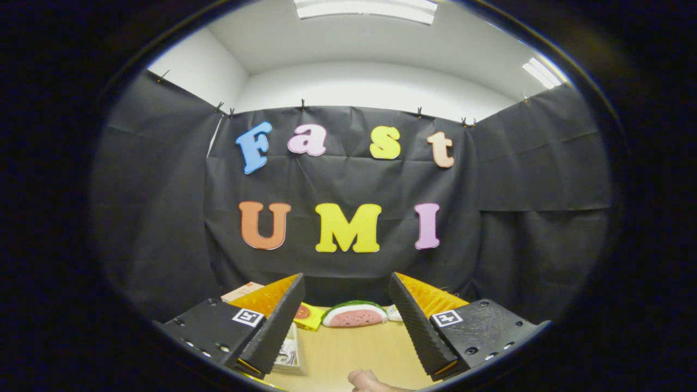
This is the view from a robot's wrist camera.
1. i need the depth for the yellow packet @ (308, 316)
In centimetres, please.
59.7 centimeters.
2. Range to the toy watermelon slice @ (354, 314)? In centimetres, please.
58.7 centimeters.
3. Need the closer of the point at (278, 118) and the point at (341, 91) to the camera.
The point at (278, 118).
4. Between the point at (459, 98) and the point at (476, 294), which is further from where the shot was taken?
The point at (459, 98).
